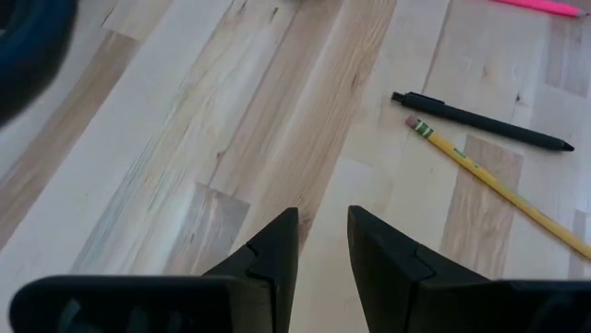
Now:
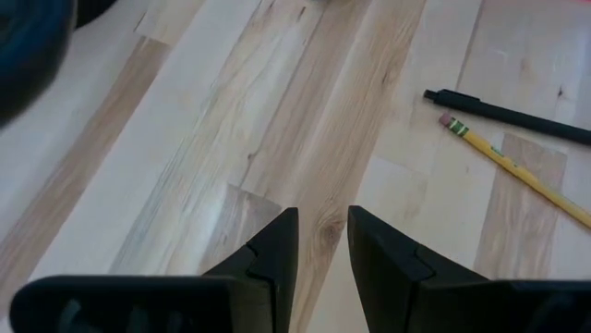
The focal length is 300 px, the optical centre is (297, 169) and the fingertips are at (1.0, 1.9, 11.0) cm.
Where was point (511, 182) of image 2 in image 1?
[472, 182]
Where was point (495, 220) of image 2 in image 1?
[456, 219]
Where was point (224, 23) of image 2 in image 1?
[196, 21]
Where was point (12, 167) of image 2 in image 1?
out of view
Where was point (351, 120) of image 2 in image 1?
[321, 120]
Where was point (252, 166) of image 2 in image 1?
[221, 165]
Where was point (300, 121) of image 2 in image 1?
[270, 120]
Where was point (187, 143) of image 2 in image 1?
[155, 141]
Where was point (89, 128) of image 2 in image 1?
[50, 124]
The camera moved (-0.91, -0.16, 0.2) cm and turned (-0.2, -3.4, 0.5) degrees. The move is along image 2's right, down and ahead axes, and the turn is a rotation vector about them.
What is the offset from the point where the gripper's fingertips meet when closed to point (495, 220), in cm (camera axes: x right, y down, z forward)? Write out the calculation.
Same point in image 1: (456, 219)
Lens distortion: small, but the parallax is too slight for a reliable depth
Depth by eye ~ 20.2 cm
Right of the camera ~ 13.5 cm
Down from the camera ~ 3.5 cm
Offset = (right, down, depth) - fingertips = (13.5, 3.5, 20.2) - (1.0, 1.9, 11.0) = (12.5, 1.6, 9.2) cm
Would closing now pinch that exact spot? no
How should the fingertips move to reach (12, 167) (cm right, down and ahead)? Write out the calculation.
Same point in image 1: out of view, so can't triangulate
Depth by eye ~ 20.8 cm
Right of the camera ~ -20.1 cm
Down from the camera ~ -0.1 cm
Offset = (right, down, depth) - fingertips = (-20.1, -0.1, 20.8) - (1.0, 1.9, 11.0) = (-21.1, -2.0, 9.8) cm
Would closing now pinch that exact spot? no
